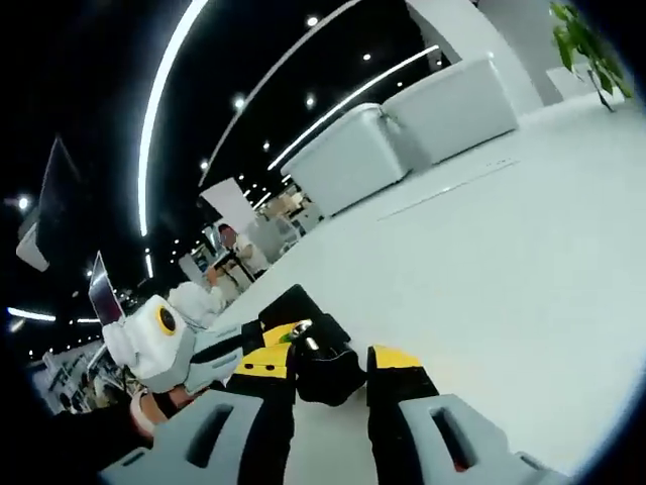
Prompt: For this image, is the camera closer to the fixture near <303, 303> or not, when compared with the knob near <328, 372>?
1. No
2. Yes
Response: 1. No

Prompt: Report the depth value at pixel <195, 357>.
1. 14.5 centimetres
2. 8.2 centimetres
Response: 1. 14.5 centimetres

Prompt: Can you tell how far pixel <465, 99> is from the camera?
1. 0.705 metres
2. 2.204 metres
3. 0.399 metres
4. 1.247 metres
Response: 3. 0.399 metres

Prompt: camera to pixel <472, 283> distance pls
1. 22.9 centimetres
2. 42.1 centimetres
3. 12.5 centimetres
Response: 3. 12.5 centimetres

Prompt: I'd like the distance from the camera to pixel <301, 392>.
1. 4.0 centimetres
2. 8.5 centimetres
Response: 2. 8.5 centimetres

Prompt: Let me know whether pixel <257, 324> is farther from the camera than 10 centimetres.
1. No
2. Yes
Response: 2. Yes

